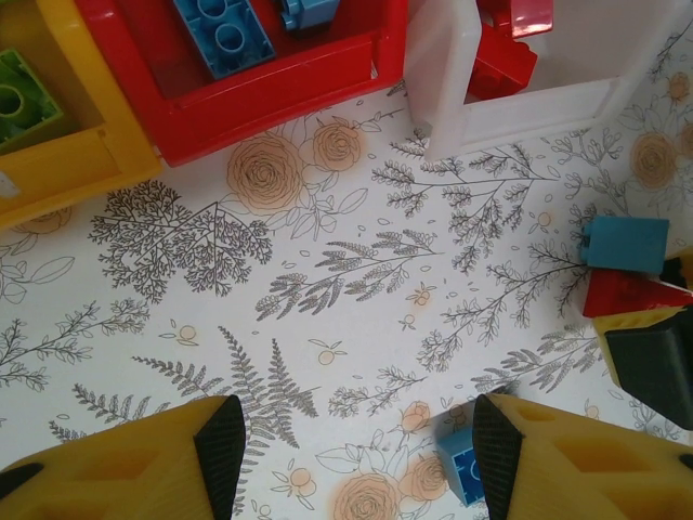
How much farther from the camera is the red brick near 633,293 than the surface at 130,181 in cm? No need to be exact. 8 centimeters
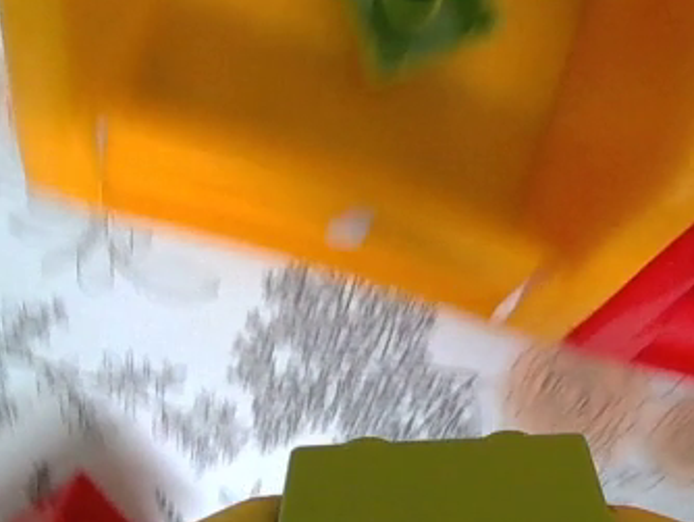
How much farther from the camera is the surface at 231,404 than the green brick near 441,518 in cm? No need to be exact. 14 centimeters
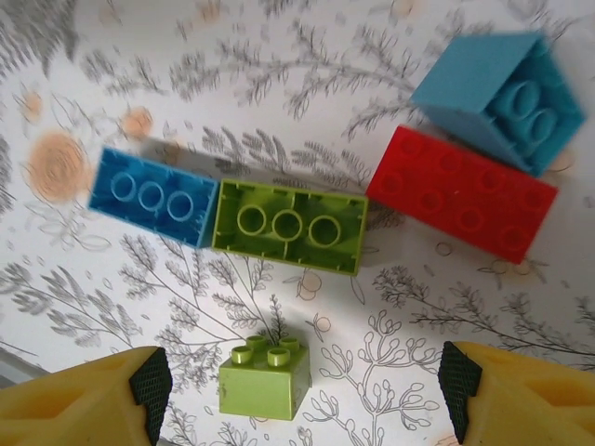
How much farther from the camera is the surface at 57,33 than the floral tabletop near 390,307 in cm? No need to be exact. 5 centimeters
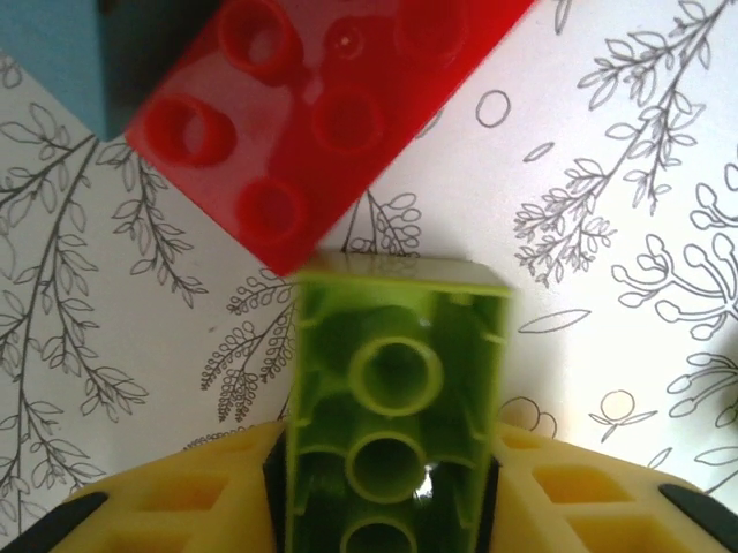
How much farther from the camera is the lime green brick near 398,368 than the blue brick near 69,58 in cm? No need to be exact. 2 centimeters
